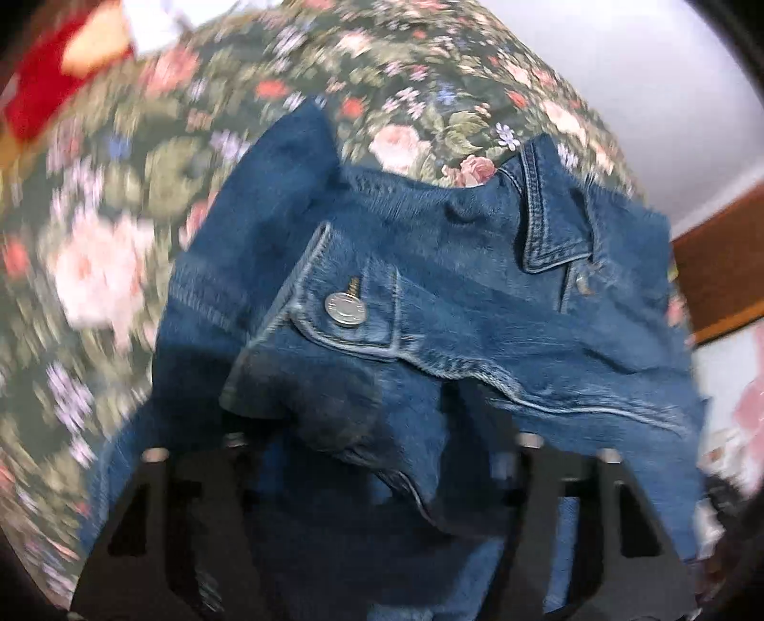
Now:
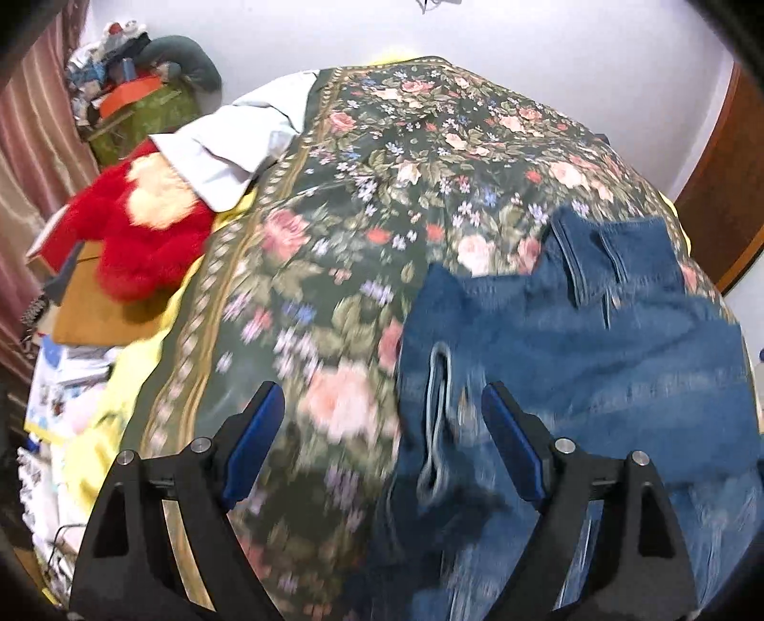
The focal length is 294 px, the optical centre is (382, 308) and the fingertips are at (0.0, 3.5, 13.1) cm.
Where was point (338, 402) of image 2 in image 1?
[93, 271]
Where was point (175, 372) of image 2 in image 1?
out of view
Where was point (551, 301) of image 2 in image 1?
[485, 241]
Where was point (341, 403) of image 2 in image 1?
[97, 273]
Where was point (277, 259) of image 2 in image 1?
[145, 90]
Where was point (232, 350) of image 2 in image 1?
[24, 178]
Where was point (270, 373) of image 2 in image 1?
[42, 209]
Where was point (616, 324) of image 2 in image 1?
[573, 313]
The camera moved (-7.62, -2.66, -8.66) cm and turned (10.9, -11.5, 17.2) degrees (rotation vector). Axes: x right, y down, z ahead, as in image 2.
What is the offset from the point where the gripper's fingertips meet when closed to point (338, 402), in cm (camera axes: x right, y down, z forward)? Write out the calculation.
Same point in image 1: (93, 271)
Lens distortion: too large to triangulate
Depth ≈ 18.9 cm
Right of the camera ≈ -3.0 cm
Down from the camera ≈ 6.4 cm
From the fingertips = (right, down, depth) - fingertips = (-3.0, 6.4, 18.9) - (0.0, 3.5, 13.1) = (-3.0, 2.9, 5.8) cm
Would the fingertips close on that exact spot? no
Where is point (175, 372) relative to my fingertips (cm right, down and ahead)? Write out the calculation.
Same point in image 1: out of view, so can't triangulate
Depth ≈ 16.5 cm
Right of the camera ≈ -14.6 cm
Down from the camera ≈ 4.5 cm
From the fingertips = (right, down, depth) - fingertips = (-14.6, 4.5, 16.5) - (0.0, 3.5, 13.1) = (-14.6, 1.0, 3.4) cm
Would the fingertips close on that exact spot? no
